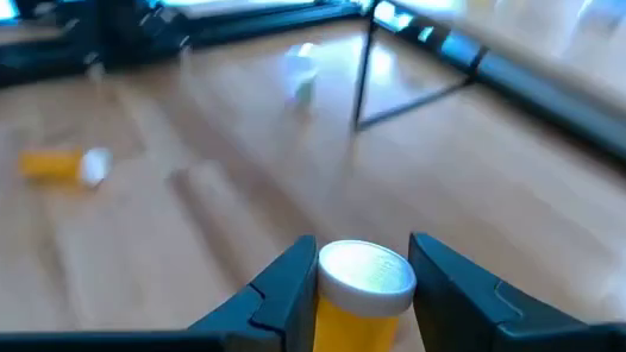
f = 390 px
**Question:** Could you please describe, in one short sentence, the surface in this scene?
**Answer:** It is a light brown surface that looks like wood.

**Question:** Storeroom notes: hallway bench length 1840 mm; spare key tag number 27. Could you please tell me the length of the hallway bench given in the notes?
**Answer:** 1840 mm

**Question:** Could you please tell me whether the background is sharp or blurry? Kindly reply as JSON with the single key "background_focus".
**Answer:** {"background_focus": "blurry"}

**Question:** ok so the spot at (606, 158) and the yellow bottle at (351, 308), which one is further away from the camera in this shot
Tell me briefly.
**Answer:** The more distant is the spot at (606, 158).

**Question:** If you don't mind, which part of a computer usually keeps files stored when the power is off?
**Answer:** The storage drive (SSD or hard disk)

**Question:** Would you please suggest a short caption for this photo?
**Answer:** Gripper holding a white-capped orange bottle

